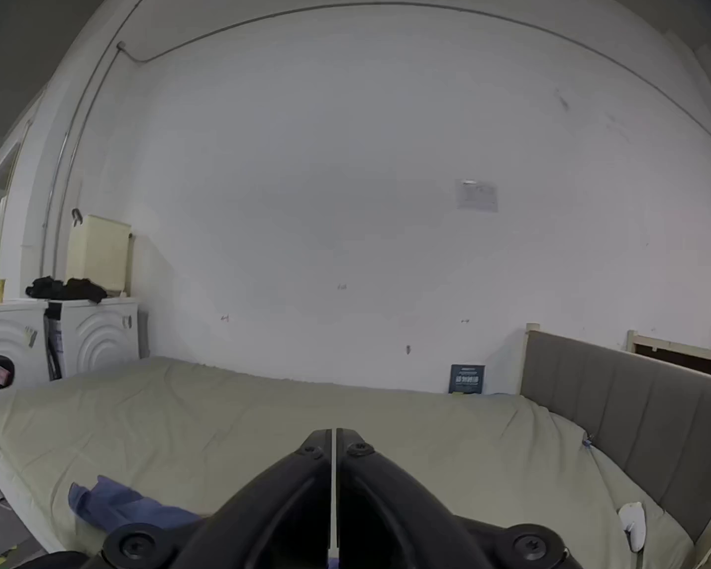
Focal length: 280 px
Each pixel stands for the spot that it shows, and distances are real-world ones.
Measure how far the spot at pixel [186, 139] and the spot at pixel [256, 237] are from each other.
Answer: Roughly 3.2 feet in a straight line.
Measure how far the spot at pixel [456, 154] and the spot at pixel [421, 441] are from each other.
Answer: Roughly 4.4 feet in a straight line.
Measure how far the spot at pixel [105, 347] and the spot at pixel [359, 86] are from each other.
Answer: Roughly 6.8 feet in a straight line.
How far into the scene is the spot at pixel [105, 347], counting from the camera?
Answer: I'd estimate 3.5 feet.
